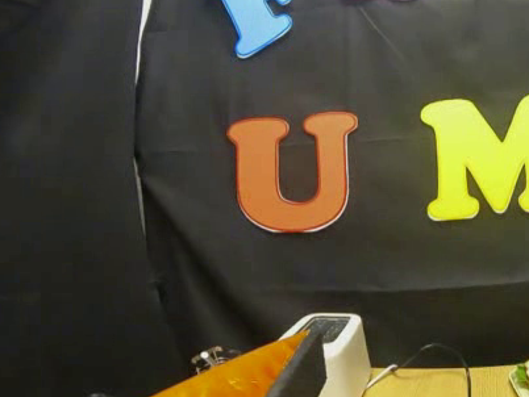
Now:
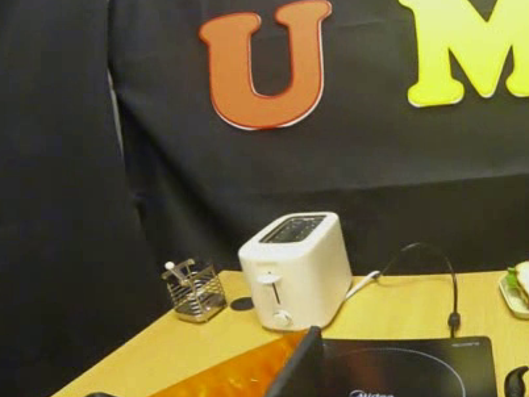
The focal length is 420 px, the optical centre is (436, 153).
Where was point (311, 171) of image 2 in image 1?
[333, 273]
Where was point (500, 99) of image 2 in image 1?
[512, 214]
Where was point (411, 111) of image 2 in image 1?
[429, 224]
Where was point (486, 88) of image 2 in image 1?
[499, 205]
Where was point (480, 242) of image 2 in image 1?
[492, 343]
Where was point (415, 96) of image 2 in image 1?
[434, 211]
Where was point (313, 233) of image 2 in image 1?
[339, 333]
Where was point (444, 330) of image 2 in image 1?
out of view
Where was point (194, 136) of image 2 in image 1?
[218, 230]
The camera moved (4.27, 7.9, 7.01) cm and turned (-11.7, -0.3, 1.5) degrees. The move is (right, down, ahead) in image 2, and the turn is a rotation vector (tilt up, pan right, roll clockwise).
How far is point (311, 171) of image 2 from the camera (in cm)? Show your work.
Match in image 1: (333, 273)
Lens distortion: too large to triangulate
Estimated depth ≈ 83.4 cm
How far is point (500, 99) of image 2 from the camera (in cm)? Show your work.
Match in image 1: (512, 214)
Lens distortion: too large to triangulate
Estimated depth ≈ 81.8 cm
